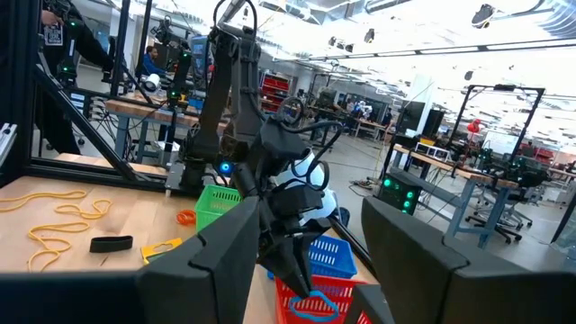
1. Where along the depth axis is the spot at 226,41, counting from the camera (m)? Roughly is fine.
roughly 0.56 m
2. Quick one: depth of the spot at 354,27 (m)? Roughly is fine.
roughly 4.95 m
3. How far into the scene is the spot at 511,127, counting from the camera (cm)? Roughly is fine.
roughly 330 cm
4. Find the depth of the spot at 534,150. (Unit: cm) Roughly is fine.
roughly 365 cm
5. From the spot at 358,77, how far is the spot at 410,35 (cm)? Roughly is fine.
roughly 106 cm
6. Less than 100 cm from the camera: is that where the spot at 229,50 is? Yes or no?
yes
